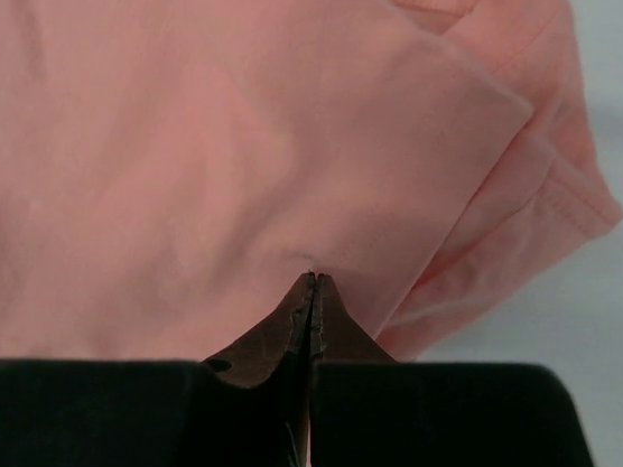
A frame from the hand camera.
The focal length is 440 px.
Input: Tell me how far into the scene point <104, 61> sits, measured from the camera. Measure in millimeters. Reply in plain English.
Output: Maybe 138 millimeters.
Input: Does point <371, 358> appear closer to the camera than point <149, 250> in this picture? (yes/no)
Output: Yes.
Input: I'd like to know which is nearer the camera: point <604, 283> or point <467, 30>. Reply in plain English.
Output: The nearer one is point <467, 30>.
